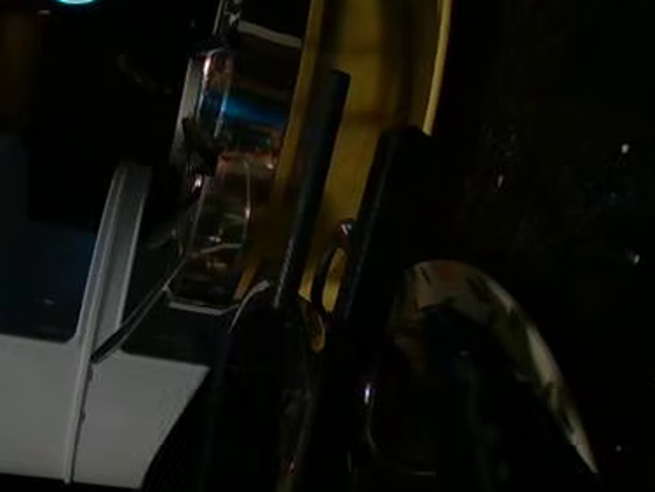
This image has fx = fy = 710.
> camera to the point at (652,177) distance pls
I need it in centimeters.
13.5 cm, roughly.
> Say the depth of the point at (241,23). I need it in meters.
It's about 0.241 m away.
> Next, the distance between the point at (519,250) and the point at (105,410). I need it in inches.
Best guess: 12.9 in.
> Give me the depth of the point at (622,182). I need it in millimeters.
The camera is 143 mm from the point at (622,182).
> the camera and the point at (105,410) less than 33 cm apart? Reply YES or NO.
NO
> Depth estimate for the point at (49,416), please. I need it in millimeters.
Around 425 mm.
